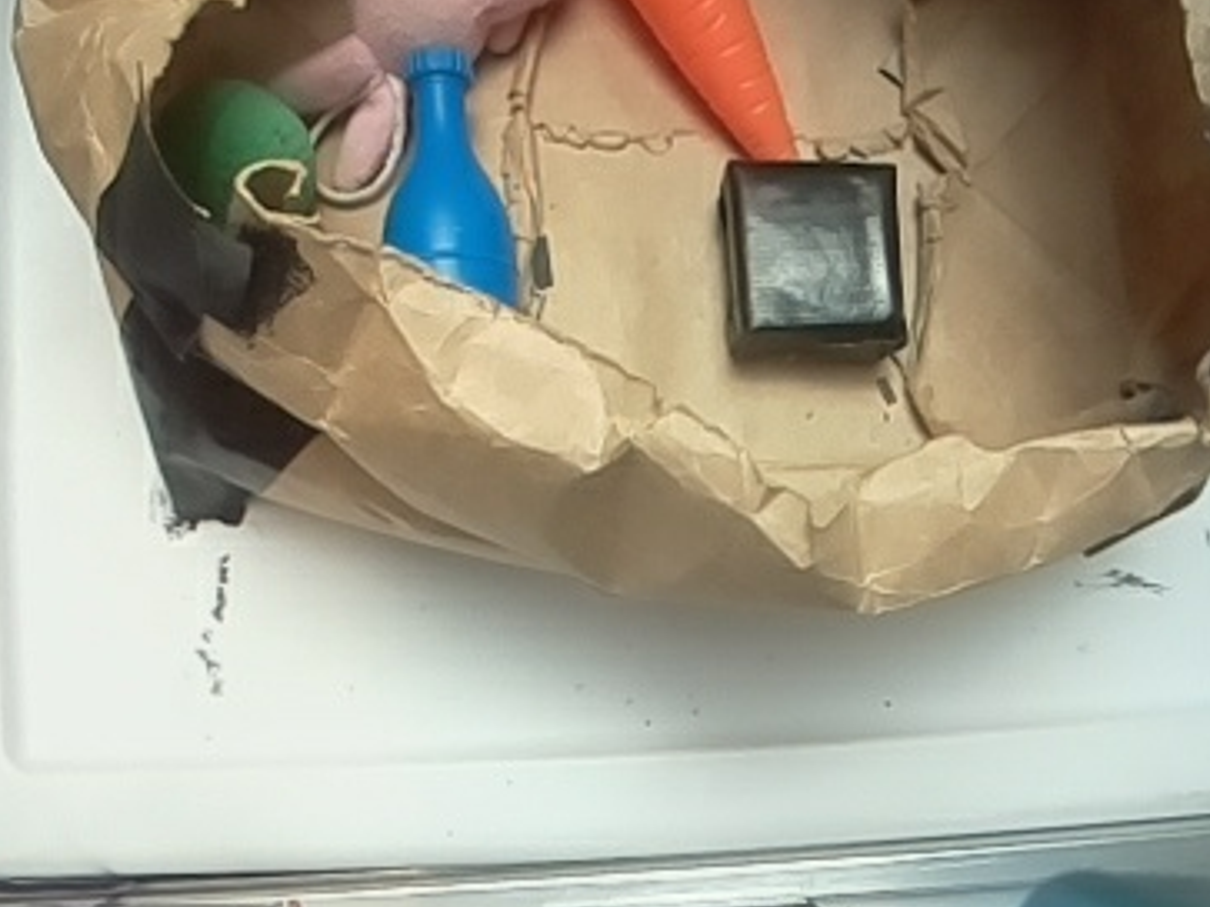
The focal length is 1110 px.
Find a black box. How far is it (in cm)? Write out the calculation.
Pixel: (808, 225)
Edge pixels: (813, 165), (813, 351)
Apparent span = 351 − 165 = 186 px
Actual span ≈ 4.7 cm
Depth = focal length × actual span / apparent span = 1110 × 4.7 / 186 = 28.0 cm
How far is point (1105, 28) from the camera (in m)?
0.280
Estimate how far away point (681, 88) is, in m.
0.291
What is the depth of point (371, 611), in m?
0.284
